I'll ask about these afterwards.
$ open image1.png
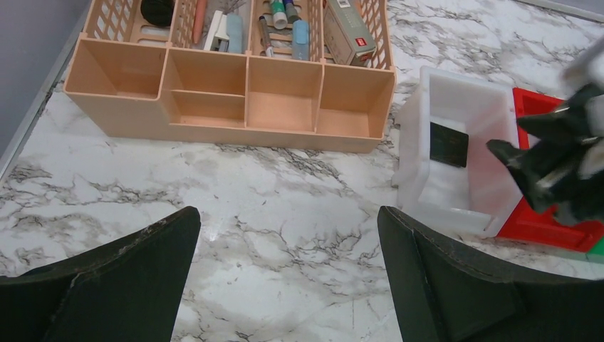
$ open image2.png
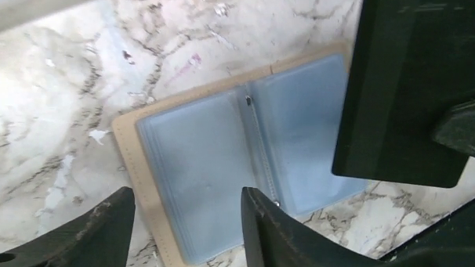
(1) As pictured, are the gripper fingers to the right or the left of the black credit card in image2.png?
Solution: left
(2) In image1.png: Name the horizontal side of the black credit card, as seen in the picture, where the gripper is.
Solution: left
